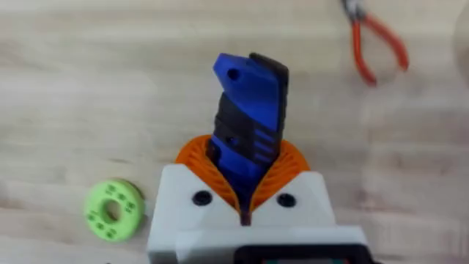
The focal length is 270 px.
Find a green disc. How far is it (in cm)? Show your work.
Location: (114, 228)
Edges: (100, 237), (127, 182)
Apparent size = sqrt((127 - 100)^2 + (237 - 182)^2) = 61 px
True size: about 9.3 cm
Distance = focal length * true size / apparent size = 270 * 9.3 / 61 = 41.2 cm
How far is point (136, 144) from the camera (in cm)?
41.7
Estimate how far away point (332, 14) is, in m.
0.368
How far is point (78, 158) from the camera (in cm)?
43.1
